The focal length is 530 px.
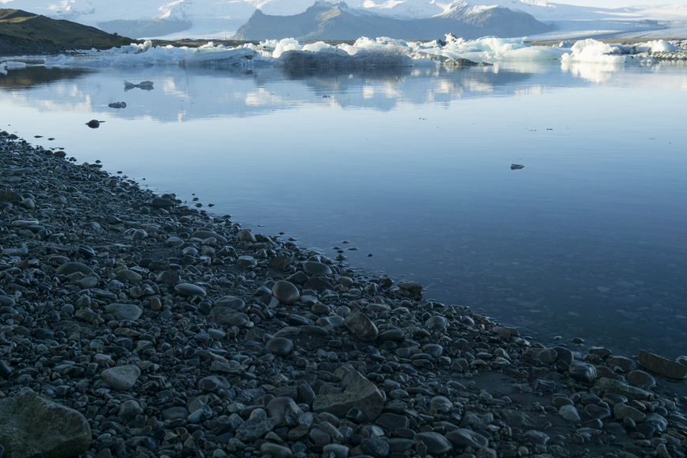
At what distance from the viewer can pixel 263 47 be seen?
74.8 metres

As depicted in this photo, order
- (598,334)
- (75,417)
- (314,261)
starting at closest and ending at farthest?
(75,417) → (598,334) → (314,261)

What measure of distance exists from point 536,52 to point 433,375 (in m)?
84.6

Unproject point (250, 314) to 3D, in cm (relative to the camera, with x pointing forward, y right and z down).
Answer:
(526, -93, 86)

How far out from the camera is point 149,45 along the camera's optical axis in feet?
240

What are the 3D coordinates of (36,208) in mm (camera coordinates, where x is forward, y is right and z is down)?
(7793, -4626, -303)

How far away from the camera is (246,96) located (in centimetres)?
2879

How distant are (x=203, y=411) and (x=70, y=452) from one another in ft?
2.77

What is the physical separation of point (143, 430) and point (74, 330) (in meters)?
1.59

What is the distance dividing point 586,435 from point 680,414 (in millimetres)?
873

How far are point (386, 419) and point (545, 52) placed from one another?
287 ft

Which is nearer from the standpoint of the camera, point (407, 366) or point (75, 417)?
point (75, 417)

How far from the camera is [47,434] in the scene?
300cm

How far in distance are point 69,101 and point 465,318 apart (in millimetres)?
24910

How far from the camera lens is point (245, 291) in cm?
585

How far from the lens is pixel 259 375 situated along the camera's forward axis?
4.22 metres

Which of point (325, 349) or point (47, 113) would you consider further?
point (47, 113)

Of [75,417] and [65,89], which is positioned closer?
[75,417]

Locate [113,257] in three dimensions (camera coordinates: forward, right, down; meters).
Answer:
(6.35, -2.81, 0.35)

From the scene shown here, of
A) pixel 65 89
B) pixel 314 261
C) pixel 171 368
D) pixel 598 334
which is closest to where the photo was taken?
pixel 171 368

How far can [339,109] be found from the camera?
74.4 feet

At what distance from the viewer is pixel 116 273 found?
5.81m

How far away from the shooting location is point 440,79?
41656 millimetres
